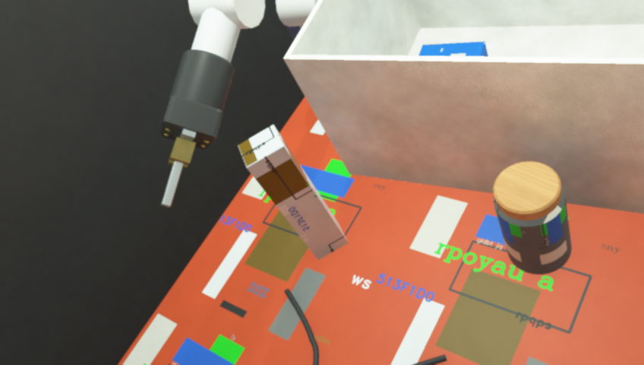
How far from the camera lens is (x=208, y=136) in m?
0.60

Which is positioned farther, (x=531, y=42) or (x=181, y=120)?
(x=531, y=42)

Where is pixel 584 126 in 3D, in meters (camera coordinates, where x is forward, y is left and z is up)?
(0.551, -0.249, 0.053)

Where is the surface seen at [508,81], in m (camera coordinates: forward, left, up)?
(0.544, -0.174, 0.094)

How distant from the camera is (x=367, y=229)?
2.455 feet

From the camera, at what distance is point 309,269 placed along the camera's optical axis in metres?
0.74

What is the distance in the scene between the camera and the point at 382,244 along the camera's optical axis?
0.73 meters

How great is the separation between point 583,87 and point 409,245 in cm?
28.3

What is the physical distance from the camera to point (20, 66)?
85.6 cm

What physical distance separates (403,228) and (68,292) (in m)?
0.62

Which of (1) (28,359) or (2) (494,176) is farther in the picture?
(1) (28,359)

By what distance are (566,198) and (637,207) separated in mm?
71

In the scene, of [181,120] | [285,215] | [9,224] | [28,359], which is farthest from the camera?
[28,359]

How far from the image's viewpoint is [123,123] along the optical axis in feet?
3.33

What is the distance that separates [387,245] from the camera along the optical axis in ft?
2.37

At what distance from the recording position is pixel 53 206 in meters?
0.95

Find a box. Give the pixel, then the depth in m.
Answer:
[292,192], 0.651 m

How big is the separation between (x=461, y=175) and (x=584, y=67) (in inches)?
9.26
